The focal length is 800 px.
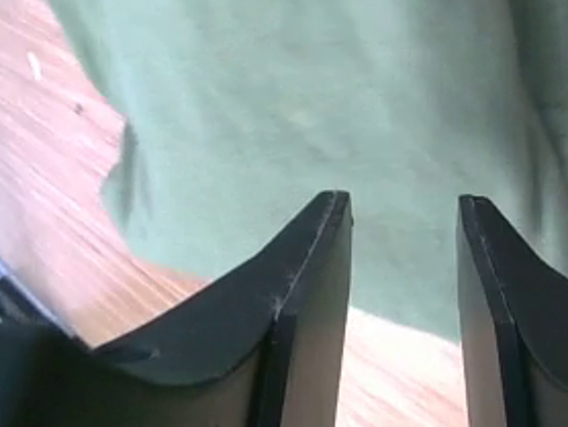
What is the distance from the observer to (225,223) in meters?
0.227

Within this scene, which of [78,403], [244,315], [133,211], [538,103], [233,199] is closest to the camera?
[78,403]

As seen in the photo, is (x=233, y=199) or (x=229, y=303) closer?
(x=229, y=303)

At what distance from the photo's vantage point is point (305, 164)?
0.195 metres

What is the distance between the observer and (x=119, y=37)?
0.234 metres

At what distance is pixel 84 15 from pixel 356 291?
0.467ft

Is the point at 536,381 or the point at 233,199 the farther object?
the point at 233,199

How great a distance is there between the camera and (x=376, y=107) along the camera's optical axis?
168mm

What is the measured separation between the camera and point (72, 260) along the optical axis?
1.720 feet

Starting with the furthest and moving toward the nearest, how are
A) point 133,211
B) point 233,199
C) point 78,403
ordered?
point 133,211 > point 233,199 > point 78,403

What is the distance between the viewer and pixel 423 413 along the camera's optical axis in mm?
273

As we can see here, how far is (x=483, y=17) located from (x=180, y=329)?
8.7cm

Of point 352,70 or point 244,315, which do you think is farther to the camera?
point 352,70

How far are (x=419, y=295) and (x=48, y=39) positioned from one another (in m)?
0.269

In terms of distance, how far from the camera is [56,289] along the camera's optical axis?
0.585m

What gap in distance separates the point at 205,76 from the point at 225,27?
17 millimetres

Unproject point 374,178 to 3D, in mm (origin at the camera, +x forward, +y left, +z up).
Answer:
(183, -21, 8)

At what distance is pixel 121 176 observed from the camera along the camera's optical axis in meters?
0.316

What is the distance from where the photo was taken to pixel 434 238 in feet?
0.601

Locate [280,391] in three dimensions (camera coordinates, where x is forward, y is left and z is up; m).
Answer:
(0.081, 0.000, -0.017)

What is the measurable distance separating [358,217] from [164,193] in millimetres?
75

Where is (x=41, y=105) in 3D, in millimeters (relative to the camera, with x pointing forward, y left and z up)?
(445, 127, 59)
